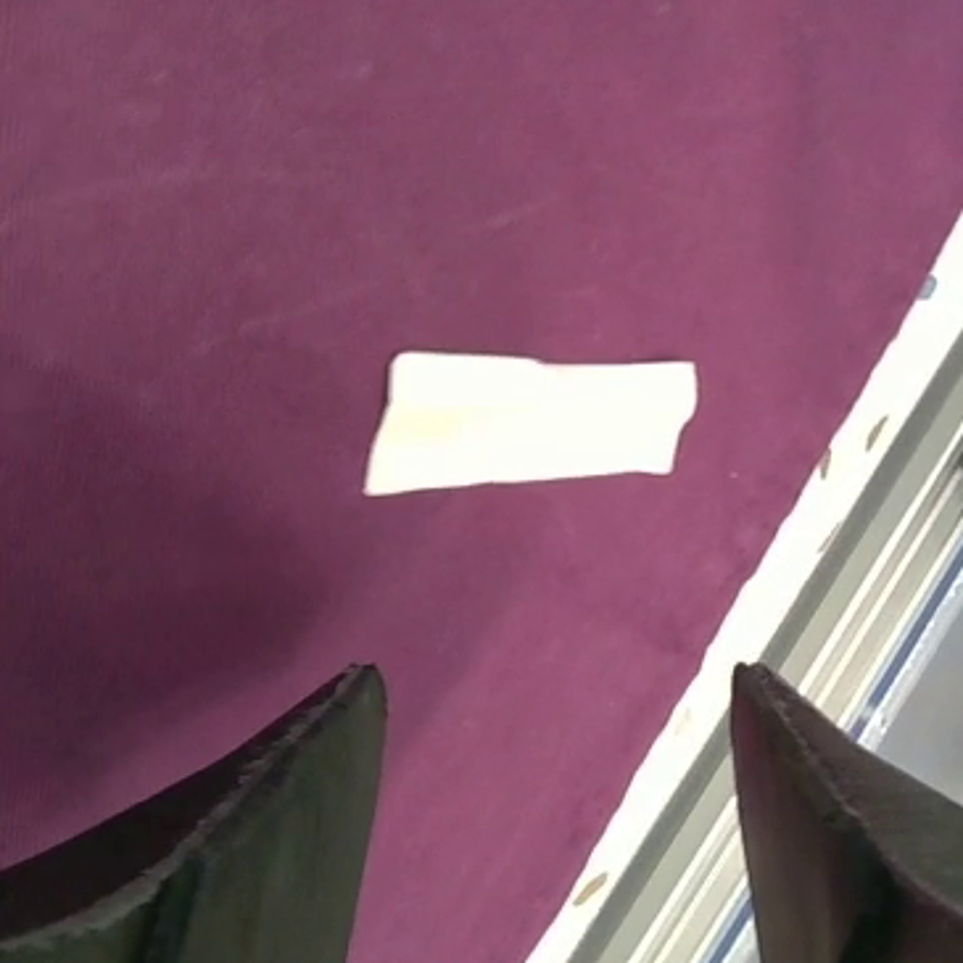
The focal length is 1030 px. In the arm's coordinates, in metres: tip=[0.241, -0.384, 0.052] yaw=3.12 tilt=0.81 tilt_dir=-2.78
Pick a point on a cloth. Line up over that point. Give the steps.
Cloth: pixel (138, 151)
Spot straight below the gripper: (406, 565)
Error right in the image ≈ -0.030 m
Error up in the image ≈ 0.071 m
Image right, in the arm's axes = (cos(yaw), sin(yaw)) = (cos(3.12), sin(3.12)) = (-1.000, 0.022)
Image up, in the arm's axes = (-sin(yaw), cos(yaw)) = (-0.022, -1.000)
Move = error right × image right + error up × image up = -0.030 × (-1.000, 0.022) + 0.071 × (-0.022, -1.000) = (0.028, -0.072) m
Target = tip + move = (0.241, -0.384) + (0.028, -0.072) = (0.269, -0.456) m
Distance to move = √(0.028² + (-0.072)²) = 0.077 m
Lined up before the move (within 0.02 m)? 0.077 ≥ 0.02, so no
